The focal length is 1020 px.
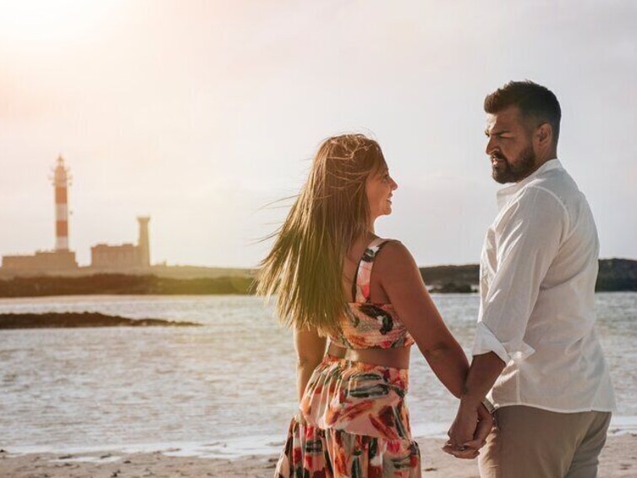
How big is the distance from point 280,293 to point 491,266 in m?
0.60

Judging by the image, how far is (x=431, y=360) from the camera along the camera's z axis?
9.01 ft

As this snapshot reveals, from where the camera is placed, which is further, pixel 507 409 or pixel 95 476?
pixel 95 476

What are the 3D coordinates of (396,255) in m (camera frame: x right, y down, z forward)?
(0.21, 0.04, 2.70)

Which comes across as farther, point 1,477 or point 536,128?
point 1,477

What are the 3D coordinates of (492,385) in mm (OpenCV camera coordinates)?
(447, 376, 2614)

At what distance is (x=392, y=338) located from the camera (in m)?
2.77

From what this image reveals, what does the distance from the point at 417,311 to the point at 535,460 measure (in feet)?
1.61

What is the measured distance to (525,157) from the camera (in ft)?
9.05

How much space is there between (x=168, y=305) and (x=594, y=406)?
256ft

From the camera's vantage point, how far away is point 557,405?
2.61 meters

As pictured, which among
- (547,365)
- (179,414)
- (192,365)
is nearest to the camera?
(547,365)

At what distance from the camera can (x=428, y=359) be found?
2752 mm

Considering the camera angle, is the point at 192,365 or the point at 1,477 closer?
the point at 1,477

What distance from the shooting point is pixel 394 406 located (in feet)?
9.00

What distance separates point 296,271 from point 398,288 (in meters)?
0.29

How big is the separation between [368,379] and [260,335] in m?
36.8

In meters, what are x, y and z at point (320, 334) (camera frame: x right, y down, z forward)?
(0.00, 0.27, 2.91)

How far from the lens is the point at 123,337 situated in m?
40.7

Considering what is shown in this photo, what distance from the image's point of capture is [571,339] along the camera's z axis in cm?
261

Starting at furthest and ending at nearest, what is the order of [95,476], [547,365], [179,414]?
[179,414] → [95,476] → [547,365]

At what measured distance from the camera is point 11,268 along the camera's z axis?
262 ft

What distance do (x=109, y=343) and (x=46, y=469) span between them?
28.0m
